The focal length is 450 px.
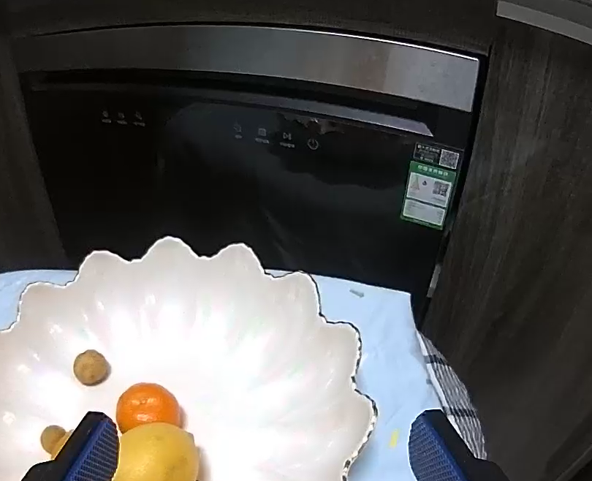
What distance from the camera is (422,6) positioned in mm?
328

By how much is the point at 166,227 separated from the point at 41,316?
0.948 ft

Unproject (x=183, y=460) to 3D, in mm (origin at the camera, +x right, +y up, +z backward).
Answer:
(-63, -123, -226)

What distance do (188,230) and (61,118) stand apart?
0.243m

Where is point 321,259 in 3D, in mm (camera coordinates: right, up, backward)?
(30, -21, -519)

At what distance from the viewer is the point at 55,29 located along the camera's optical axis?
1.530 ft

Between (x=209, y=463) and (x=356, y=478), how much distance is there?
100 mm

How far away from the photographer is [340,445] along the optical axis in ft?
0.806

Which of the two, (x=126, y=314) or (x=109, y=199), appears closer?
(x=126, y=314)

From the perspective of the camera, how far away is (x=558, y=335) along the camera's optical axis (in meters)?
0.441

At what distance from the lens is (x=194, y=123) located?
0.479 m

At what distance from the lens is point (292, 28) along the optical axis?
1.252 feet

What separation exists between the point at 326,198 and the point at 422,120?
5.32 inches

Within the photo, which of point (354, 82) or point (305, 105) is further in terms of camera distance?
point (305, 105)

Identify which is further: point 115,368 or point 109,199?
point 109,199

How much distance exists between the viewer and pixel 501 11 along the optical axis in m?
0.303

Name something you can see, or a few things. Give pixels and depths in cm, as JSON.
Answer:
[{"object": "yellow lemon", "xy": [157, 471], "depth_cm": 21.3}, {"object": "tangerine", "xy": [150, 408], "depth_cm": 26.7}, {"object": "white scalloped bowl", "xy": [271, 360], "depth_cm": 33.1}]

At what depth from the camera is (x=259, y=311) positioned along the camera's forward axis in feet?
1.132
